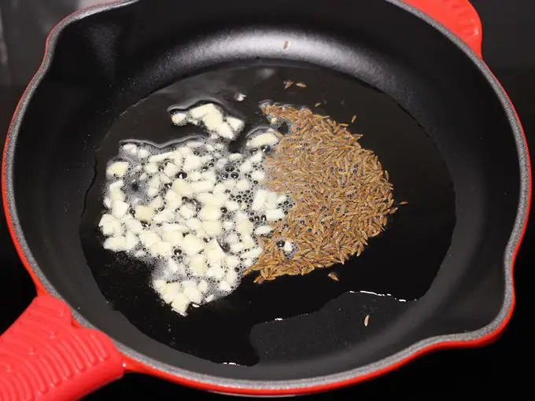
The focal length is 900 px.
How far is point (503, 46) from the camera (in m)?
0.421
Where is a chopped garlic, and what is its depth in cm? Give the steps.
Location: (263, 140)
Edges: (247, 143), (277, 137)
Size in the image = sqrt((277 - 247)^2 + (143 - 137)^2) = 31 px
Physical size ≈ 1.3 cm
Depth = focal length * physical size / size in the image = 900 * 1.3 / 31 = 37.7 cm
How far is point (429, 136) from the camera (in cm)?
38.4
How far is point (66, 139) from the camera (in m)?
0.371
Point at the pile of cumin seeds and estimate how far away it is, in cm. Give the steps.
Location: (321, 195)
Edges: (316, 267), (327, 116)
Size in the image = sqrt((327 - 316)^2 + (267 - 116)^2) = 151 px
Physical size ≈ 6.1 cm
Depth = focal length * physical size / size in the image = 900 * 6.1 / 151 = 36.4 cm
